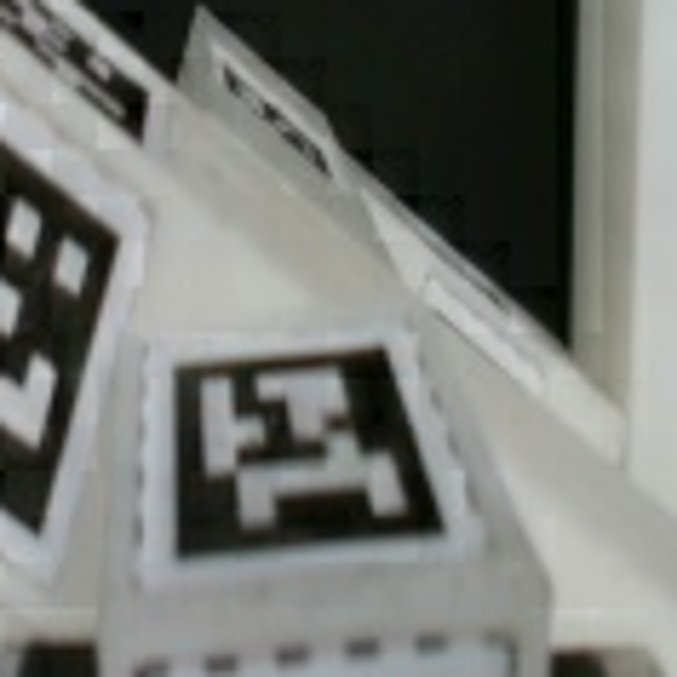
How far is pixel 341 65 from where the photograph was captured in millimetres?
190

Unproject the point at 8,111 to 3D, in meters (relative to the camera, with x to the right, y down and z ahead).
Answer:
(-0.039, -0.015, 0.103)

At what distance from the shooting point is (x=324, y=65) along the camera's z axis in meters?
0.189

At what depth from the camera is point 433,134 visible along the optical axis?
19.5 cm

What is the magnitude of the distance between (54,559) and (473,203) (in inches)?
4.43

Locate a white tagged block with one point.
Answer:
[306,461]

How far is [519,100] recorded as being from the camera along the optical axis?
7.70 inches

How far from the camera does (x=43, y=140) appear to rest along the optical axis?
10.4cm

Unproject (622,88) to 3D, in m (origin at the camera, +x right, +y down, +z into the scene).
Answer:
(0.053, -0.026, 0.175)

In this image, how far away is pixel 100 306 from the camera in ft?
0.351

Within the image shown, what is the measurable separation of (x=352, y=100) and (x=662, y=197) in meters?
0.060

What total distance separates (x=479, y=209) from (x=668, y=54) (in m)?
0.044

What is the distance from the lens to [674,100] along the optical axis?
16.8 cm

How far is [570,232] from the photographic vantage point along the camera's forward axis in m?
0.201
